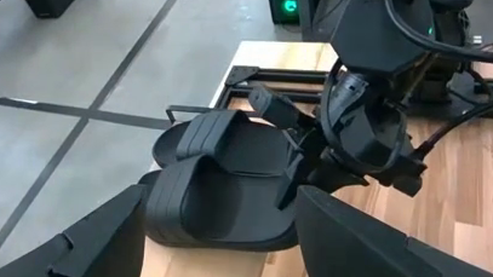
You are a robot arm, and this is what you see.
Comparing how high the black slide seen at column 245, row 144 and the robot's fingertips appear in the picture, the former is higher.
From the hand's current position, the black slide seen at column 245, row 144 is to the right.
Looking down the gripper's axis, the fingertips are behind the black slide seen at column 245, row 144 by 389 millimetres.
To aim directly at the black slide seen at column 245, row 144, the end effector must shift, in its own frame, down.
